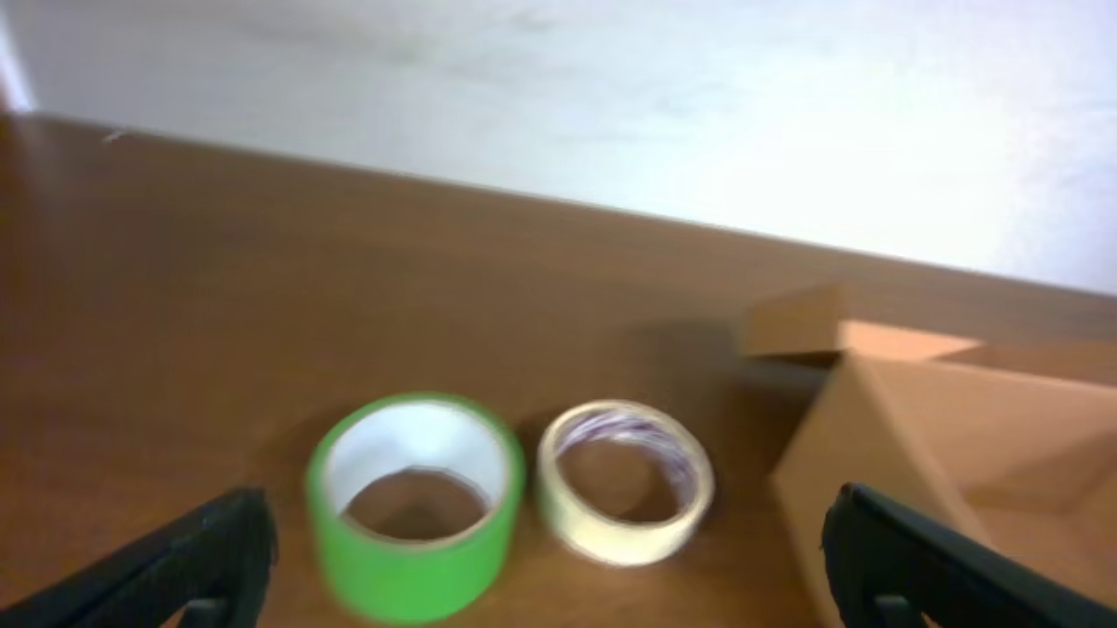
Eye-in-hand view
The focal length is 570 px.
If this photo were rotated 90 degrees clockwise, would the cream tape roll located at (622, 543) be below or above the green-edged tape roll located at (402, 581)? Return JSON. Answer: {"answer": "below"}
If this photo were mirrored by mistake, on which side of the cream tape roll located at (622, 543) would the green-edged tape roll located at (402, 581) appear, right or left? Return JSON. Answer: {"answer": "right"}
